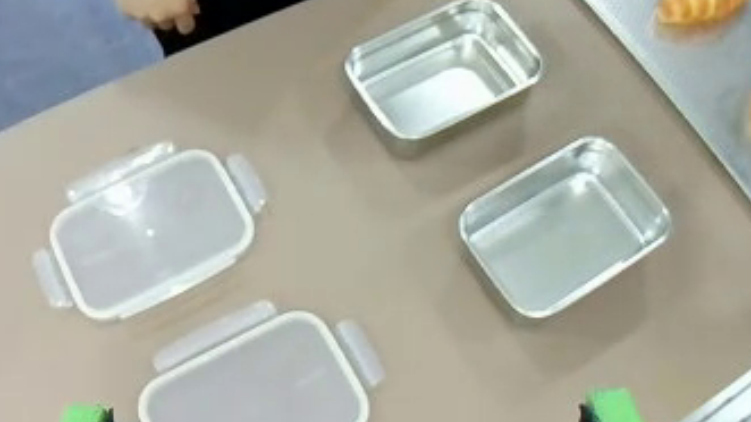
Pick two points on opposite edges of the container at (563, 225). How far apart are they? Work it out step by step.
Actual span ≈ 13.0 cm
Opposite edges: (528, 171), (602, 282)
Span in pixels = √((602 - 528)² + (282 - 171)²) = 133 px
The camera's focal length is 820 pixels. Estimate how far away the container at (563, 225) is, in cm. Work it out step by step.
Distance = focal length · actual span / span in pixels = 820 · 13.0 / 133 = 80.2 cm
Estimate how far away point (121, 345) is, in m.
0.735
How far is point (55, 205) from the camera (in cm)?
80.3
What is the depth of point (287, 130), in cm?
84.5
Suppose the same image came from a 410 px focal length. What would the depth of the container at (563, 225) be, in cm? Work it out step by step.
Distance = focal length · actual span / span in pixels = 410 · 13.0 / 133 = 40.1 cm
